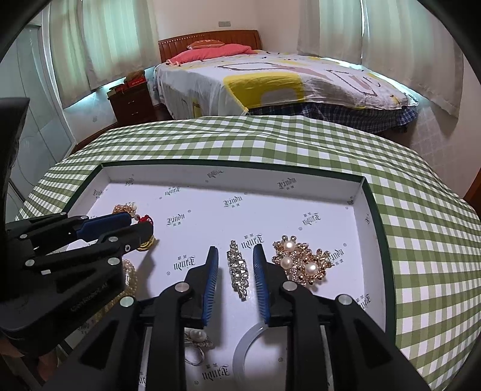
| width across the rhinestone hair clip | 0.014 m. |
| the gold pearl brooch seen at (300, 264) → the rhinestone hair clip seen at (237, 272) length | 0.047 m. |
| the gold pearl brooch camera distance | 0.121 m. |
